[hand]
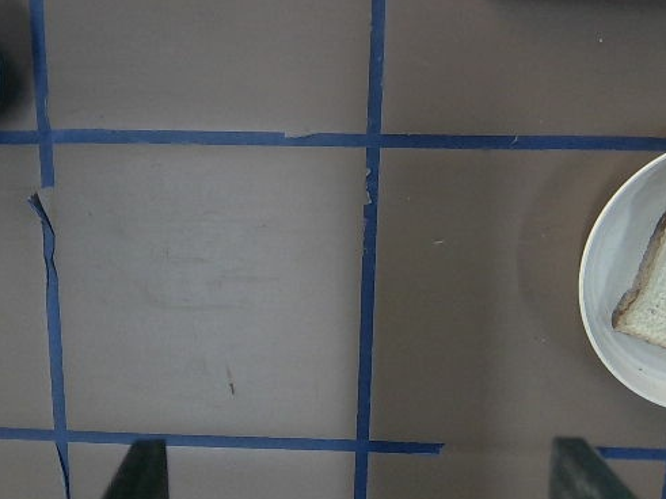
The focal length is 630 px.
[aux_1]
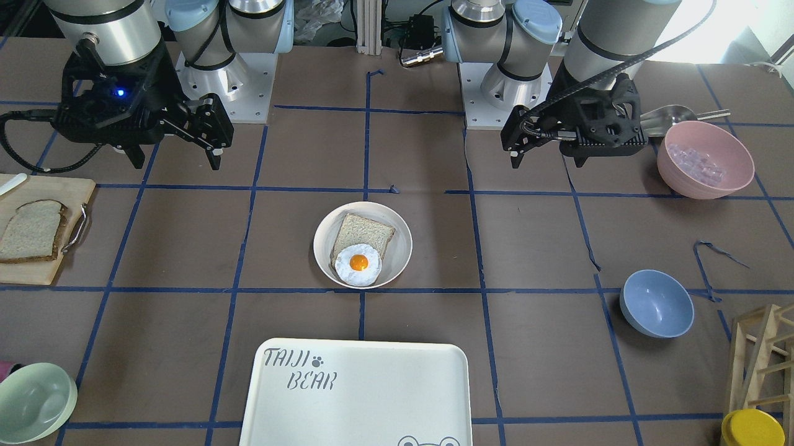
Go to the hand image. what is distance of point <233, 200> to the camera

It's roughly 46.0 cm from the lens.

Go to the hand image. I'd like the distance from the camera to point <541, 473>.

50.7 cm from the camera.

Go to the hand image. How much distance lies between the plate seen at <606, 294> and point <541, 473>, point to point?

They're about 15.2 cm apart.

